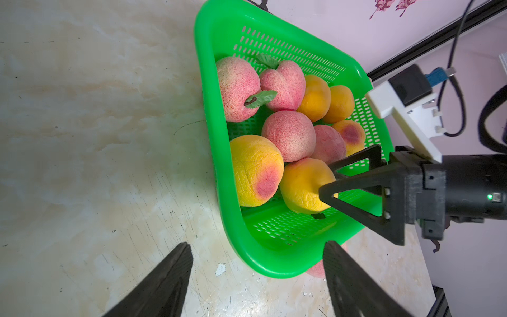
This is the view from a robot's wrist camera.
Q1. What's the approach-axis offset to the green basket at pixel (277, 239) from the fingertips? In inches, please. Return JSON.
A1. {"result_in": 2.4}

Q2. Which direction and how far sideways to align the fingertips with the green basket at pixel (277, 239)? In inches, please. Return JSON. Count right as positive.
A2. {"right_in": 0.9}

